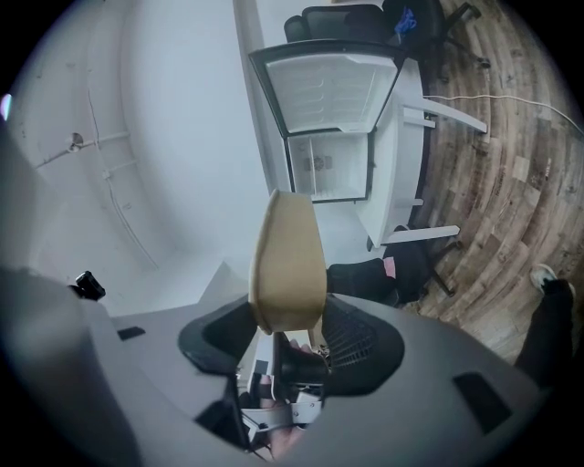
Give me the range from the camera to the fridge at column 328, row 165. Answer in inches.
Around 35.0 in
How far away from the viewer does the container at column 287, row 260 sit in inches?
Around 4.0 in
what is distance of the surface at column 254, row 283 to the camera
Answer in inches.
Around 3.8 in
